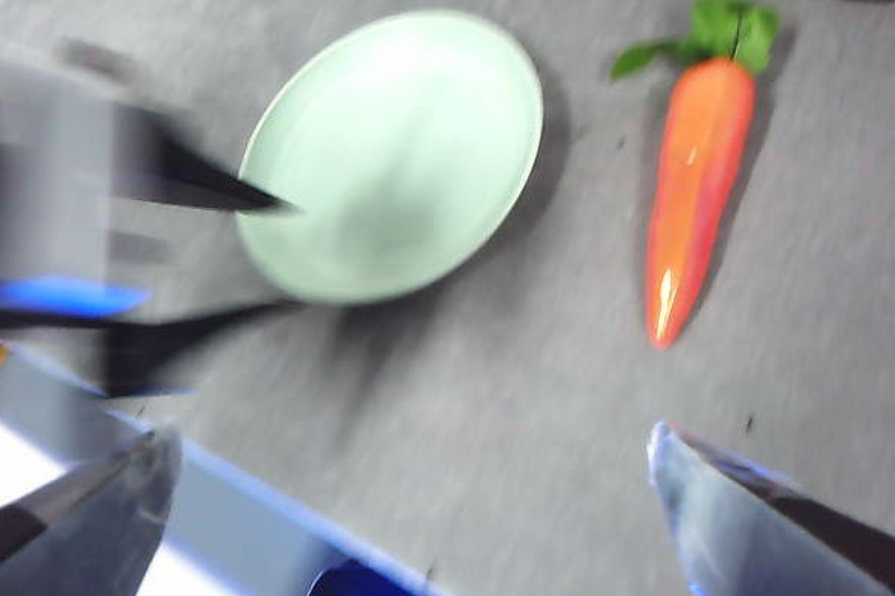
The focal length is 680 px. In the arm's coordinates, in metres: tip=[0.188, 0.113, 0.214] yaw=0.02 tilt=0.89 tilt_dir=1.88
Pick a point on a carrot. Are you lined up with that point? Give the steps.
Carrot: pixel (724, 47)
Going straight down, the gripper lands at: (570, 566)
Gap right in the image ≈ 0.107 m
Gap up in the image ≈ 0.248 m
Image right, in the arm's axes = (cos(yaw), sin(yaw)) = (cos(0.02), sin(0.02)) = (1.000, 0.020)
Image up, in the arm's axes = (-sin(yaw), cos(yaw)) = (-0.020, 1.000)
Move = gap right * image right + gap up * image up = 0.107 * (1.000, 0.020) + 0.248 * (-0.020, 1.000) = (0.102, 0.250) m
New position = tip + move = (0.188, 0.113) + (0.102, 0.250) = (0.290, 0.363) m
Length of the move = sqrt(0.102^2 + 0.250^2) = 0.270 m
Lined up (within 0.02 m)? 0.270 >= 0.02, so no
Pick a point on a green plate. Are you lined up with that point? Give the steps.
Green plate: pixel (401, 138)
Going straight down, the gripper lands at: (570, 566)
Gap right in the image ≈ -0.085 m
Gap up in the image ≈ 0.266 m
Image right, in the arm's axes = (cos(yaw), sin(yaw)) = (cos(0.02), sin(0.02)) = (1.000, 0.020)
Image up, in the arm's axes = (-sin(yaw), cos(yaw)) = (-0.020, 1.000)
Move = gap right * image right + gap up * image up = -0.085 * (1.000, 0.020) + 0.266 * (-0.020, 1.000) = (-0.090, 0.264) m
New position = tip + move = (0.188, 0.113) + (-0.090, 0.264) = (0.098, 0.377) m
Length of the move = sqrt((-0.090)^2 + 0.264^2) = 0.279 m
Lined up (within 0.02 m)? 0.279 >= 0.02, so no
